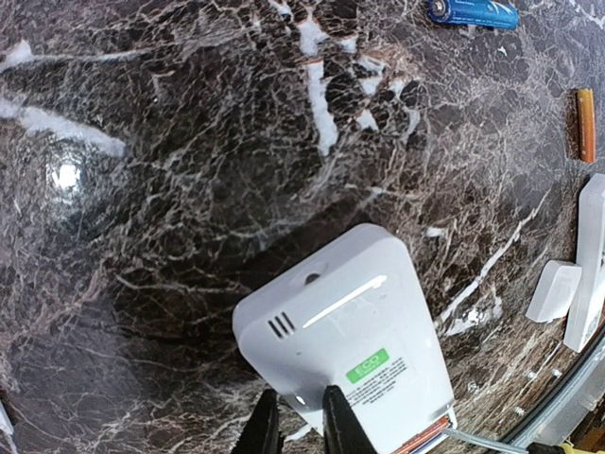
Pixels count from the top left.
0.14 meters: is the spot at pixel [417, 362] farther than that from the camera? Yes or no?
no
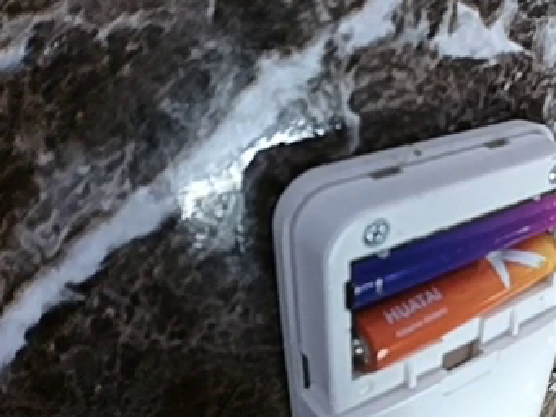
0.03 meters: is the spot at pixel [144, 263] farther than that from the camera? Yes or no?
yes
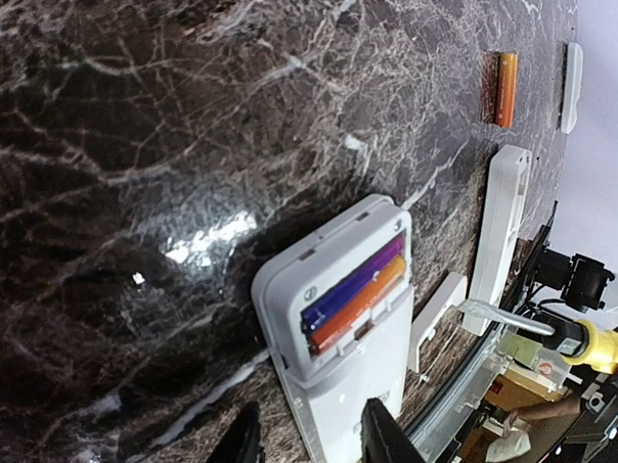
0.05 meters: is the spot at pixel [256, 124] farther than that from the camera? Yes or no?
yes
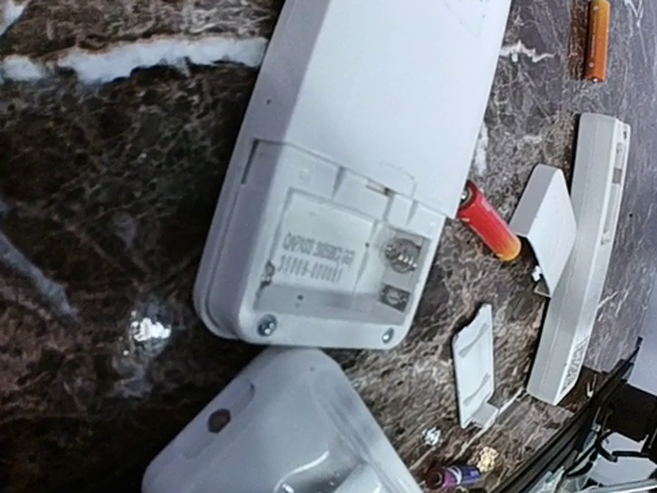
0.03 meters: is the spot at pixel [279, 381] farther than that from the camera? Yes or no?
yes
